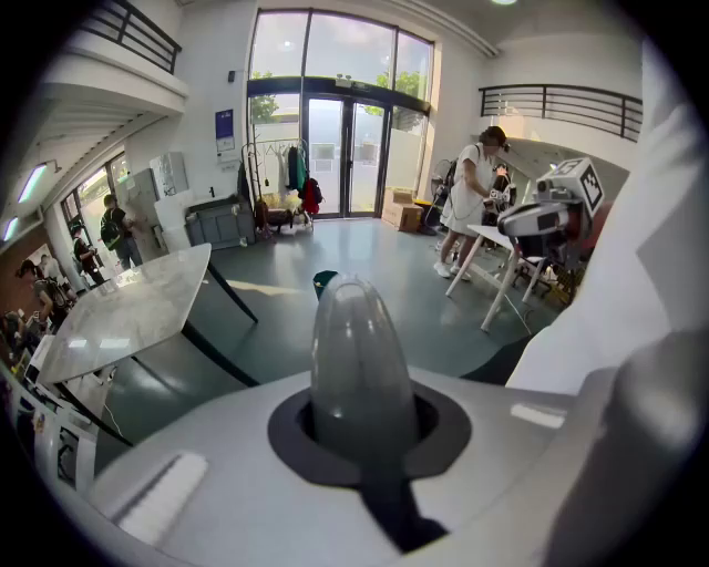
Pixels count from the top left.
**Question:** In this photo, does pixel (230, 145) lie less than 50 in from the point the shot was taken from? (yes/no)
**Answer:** No.

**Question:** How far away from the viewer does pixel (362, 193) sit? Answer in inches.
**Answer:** ~128.5 in.

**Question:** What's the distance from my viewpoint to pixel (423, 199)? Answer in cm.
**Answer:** ~341.9 cm.

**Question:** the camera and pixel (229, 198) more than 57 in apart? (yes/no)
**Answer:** Yes.

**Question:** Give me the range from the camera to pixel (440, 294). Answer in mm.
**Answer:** ~1614 mm.

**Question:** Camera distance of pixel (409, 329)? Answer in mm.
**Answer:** ~1254 mm.

